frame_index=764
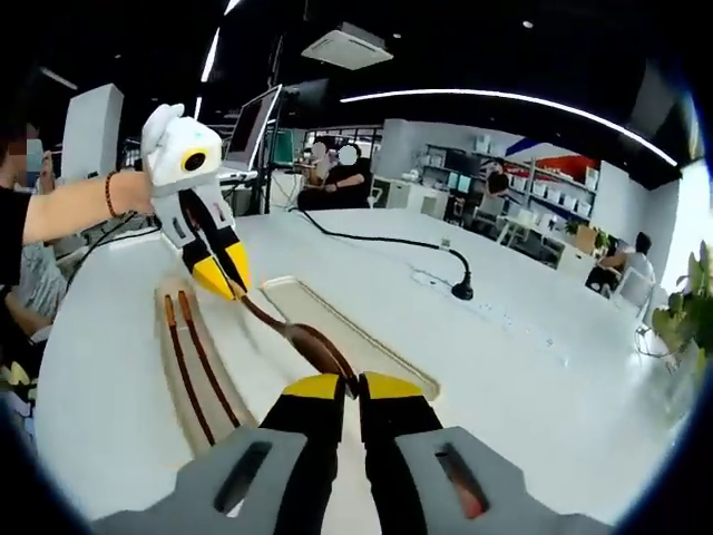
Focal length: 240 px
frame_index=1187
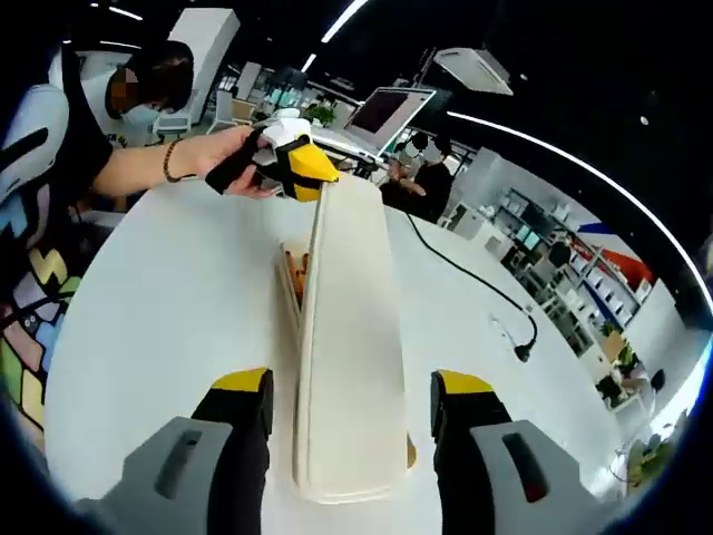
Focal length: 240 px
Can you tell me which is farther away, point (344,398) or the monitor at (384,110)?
The monitor at (384,110).
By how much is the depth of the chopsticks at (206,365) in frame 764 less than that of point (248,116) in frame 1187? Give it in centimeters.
282.0 cm.
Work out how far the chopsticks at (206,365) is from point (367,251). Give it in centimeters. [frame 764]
35.8 cm.
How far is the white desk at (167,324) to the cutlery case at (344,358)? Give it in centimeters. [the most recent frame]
13.6 cm.
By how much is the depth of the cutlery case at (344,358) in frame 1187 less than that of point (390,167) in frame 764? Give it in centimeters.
491.3 cm.
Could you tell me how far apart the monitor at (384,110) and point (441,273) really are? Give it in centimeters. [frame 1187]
49.5 cm.
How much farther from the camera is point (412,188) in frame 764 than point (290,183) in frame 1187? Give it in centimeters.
281.7 cm.
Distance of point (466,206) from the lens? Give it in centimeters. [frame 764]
354.8 cm.
